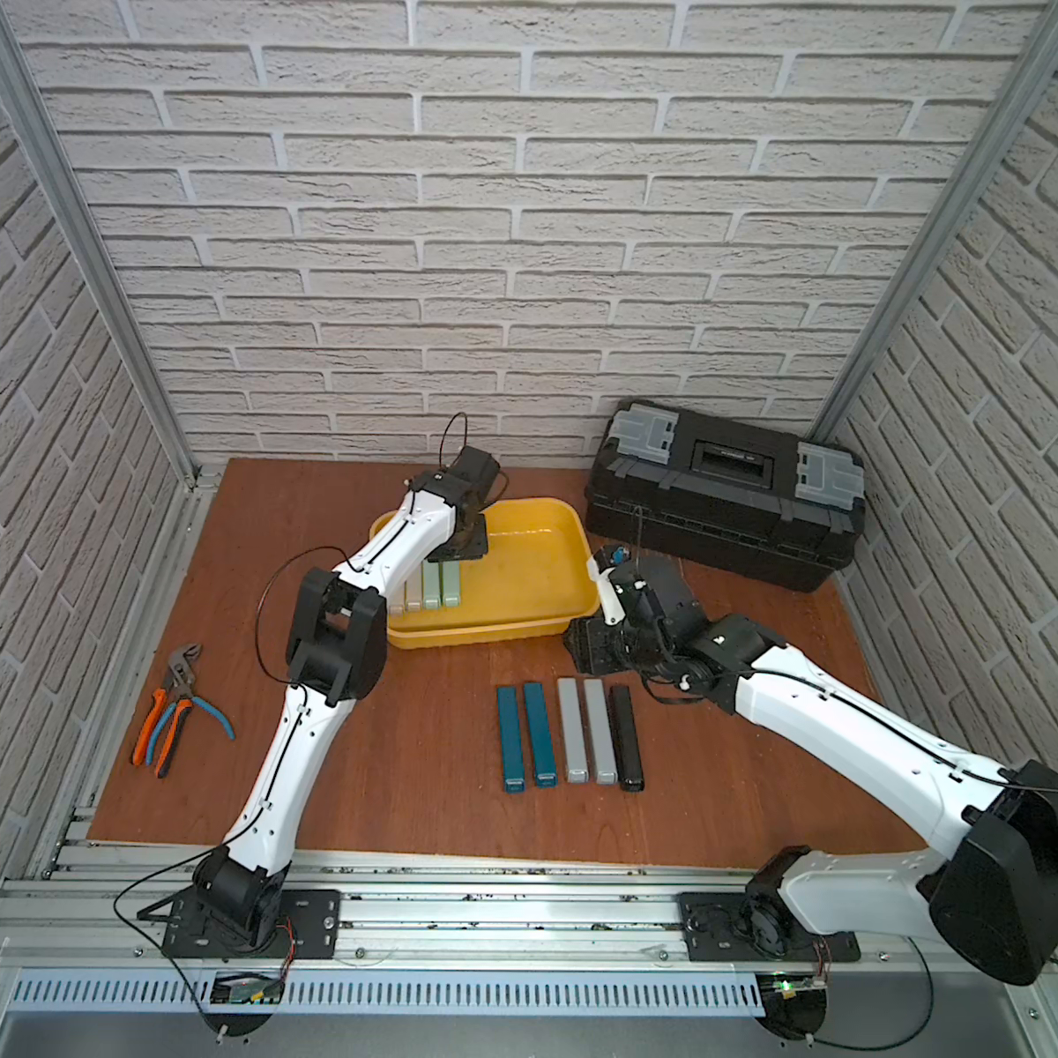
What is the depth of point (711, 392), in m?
1.14
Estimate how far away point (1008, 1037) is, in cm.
71.6
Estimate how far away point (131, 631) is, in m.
1.06
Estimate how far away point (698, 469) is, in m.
0.99
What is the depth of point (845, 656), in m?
1.00
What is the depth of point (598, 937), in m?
0.76
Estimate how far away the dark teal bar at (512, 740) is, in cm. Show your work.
Edges: (508, 685), (515, 794)
True size ≈ 14.7 cm
Size in pixels = sqrt((515 - 508)^2 + (794 - 685)^2) = 109 px
Focal length ≈ 640 px
Depth = focal length * true size / size in pixels = 640 * 14.7 / 109 = 86.3 cm
